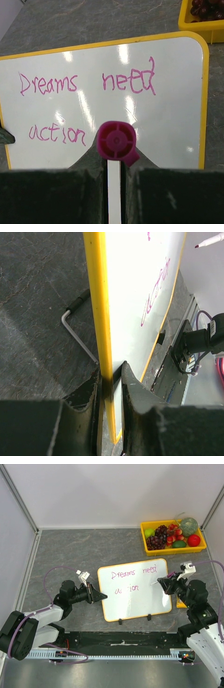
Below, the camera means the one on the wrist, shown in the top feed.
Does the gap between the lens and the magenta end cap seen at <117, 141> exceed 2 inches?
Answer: Yes.
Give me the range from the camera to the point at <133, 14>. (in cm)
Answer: About 49.5 centimetres.
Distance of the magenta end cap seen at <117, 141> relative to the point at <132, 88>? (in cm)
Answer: About 15.8 centimetres.
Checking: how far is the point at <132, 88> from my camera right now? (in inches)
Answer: About 8.7 inches.
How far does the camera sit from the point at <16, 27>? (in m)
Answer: About 0.725 metres.
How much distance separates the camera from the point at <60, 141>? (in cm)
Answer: About 29.1 centimetres.
